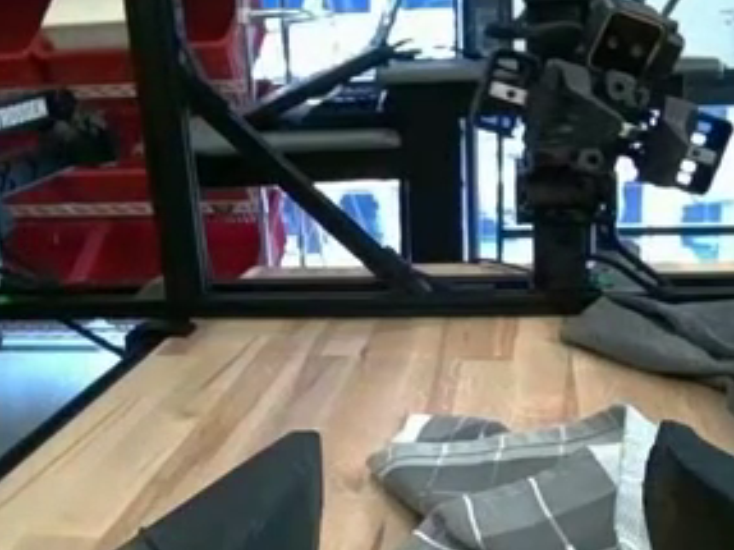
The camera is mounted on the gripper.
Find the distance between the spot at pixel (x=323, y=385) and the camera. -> 0.633 metres
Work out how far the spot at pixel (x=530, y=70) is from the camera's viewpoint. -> 0.573 metres
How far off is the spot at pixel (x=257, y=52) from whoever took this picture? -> 2.622 metres
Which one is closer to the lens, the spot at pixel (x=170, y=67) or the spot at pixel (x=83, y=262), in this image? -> the spot at pixel (x=170, y=67)
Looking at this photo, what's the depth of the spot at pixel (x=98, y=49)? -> 2.482 metres
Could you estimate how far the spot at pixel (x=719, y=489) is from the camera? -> 0.081 metres
